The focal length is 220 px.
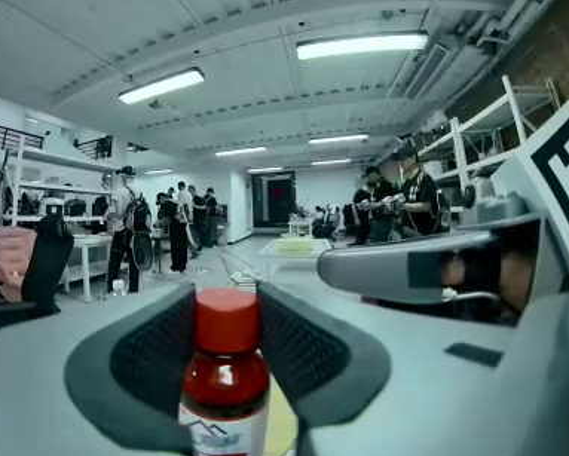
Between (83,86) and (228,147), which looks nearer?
(83,86)

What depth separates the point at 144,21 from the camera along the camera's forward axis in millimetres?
1211

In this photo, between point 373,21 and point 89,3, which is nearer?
point 89,3

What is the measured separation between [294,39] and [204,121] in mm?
2323

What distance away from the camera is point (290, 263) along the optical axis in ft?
7.764

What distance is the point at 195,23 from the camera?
140.8 cm

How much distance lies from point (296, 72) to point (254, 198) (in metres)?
3.575

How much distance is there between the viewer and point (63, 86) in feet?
5.599

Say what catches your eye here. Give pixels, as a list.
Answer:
- white label (222, 435)

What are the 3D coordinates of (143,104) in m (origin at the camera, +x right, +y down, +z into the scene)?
(-2.234, -1.952, 2.748)

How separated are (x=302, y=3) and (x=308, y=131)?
141.74 inches

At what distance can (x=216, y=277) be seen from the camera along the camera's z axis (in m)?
3.770

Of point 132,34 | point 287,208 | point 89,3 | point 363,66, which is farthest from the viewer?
point 287,208

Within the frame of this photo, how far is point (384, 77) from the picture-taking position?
2.872m

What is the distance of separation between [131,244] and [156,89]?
1.831 metres

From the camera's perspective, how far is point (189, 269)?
13.129ft

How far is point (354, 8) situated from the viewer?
4.326 ft

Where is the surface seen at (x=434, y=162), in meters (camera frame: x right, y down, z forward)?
(2.188, -0.819, 2.987)
